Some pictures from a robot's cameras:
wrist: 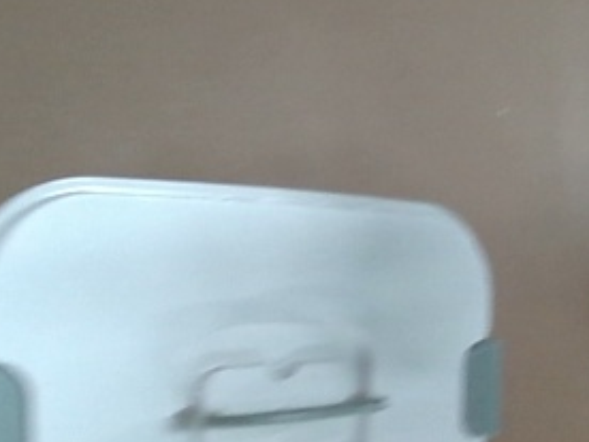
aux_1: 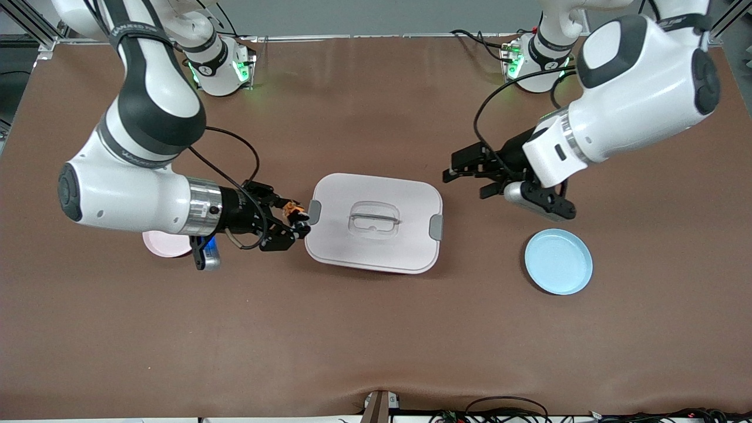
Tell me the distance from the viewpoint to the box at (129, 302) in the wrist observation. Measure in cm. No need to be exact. Approx. 41 centimeters
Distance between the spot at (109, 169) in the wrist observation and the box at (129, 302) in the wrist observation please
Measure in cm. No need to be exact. Approx. 18 centimeters
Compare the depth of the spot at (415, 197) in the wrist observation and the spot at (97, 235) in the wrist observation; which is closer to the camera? The spot at (97, 235) in the wrist observation
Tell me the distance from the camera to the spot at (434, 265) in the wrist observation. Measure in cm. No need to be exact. Approx. 52 centimeters
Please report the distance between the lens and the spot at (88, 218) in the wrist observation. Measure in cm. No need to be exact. Approx. 40 centimeters
